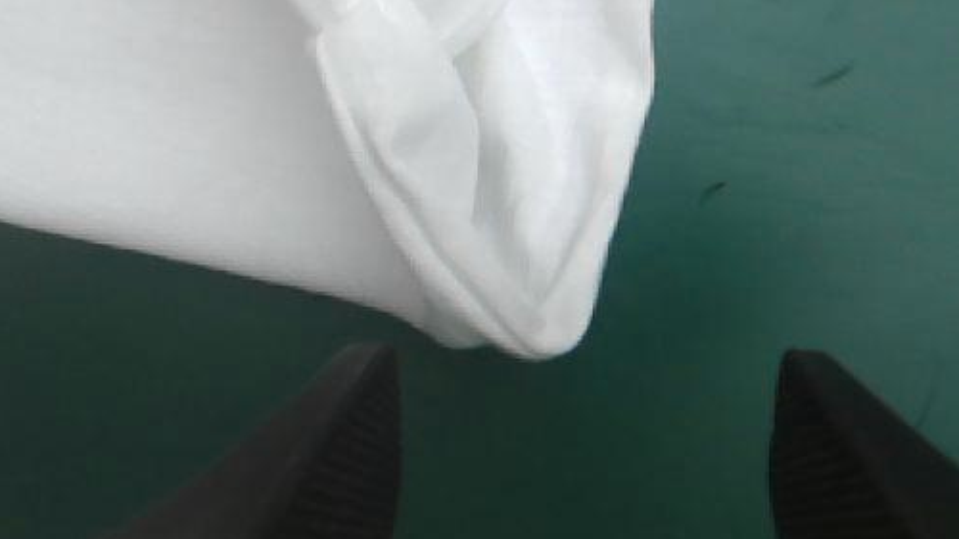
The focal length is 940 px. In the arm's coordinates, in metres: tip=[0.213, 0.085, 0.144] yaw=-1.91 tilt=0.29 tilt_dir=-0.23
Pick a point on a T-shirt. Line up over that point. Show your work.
T-shirt: pixel (530, 315)
Going straight down, the gripper lands at: (591, 323)
Error right in the image ≈ -0.010 m
Error up in the image ≈ 0.003 m
Image right, in the arm's axes = (cos(yaw), sin(yaw)) = (cos(-1.91), sin(-1.91)) = (-0.333, -0.943)
Image up, in the arm's axes = (-sin(yaw), cos(yaw)) = (0.943, -0.333)
Move = error right × image right + error up × image up = -0.010 × (-0.333, -0.943) + 0.003 × (0.943, -0.333) = (0.006, 0.008) m
Target = tip + move = (0.213, 0.085) + (0.006, 0.008) = (0.219, 0.093) m
Distance to move = √(0.006² + 0.008²) = 0.010 m
Lined up before moving (within 0.02 m)? 0.010 < 0.02, so yes
